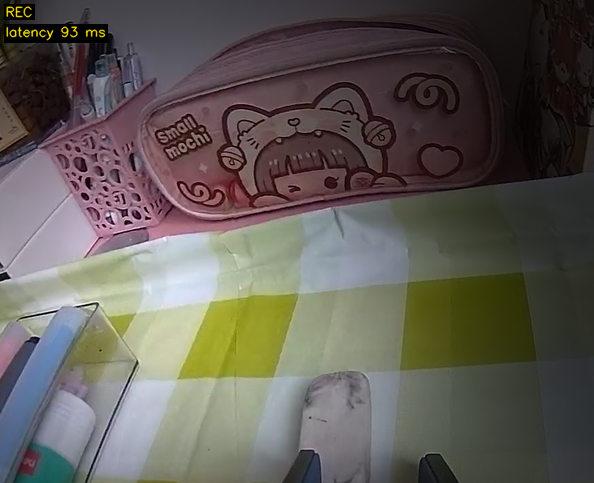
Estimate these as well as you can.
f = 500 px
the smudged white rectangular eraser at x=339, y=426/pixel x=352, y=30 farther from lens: Pixel x=352, y=30
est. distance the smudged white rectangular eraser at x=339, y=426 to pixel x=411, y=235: 11 cm
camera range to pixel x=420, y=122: 27 cm
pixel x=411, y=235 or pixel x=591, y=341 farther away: Pixel x=411, y=235
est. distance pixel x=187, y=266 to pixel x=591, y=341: 22 cm
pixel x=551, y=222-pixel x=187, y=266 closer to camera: Pixel x=551, y=222
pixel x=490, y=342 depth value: 19 cm
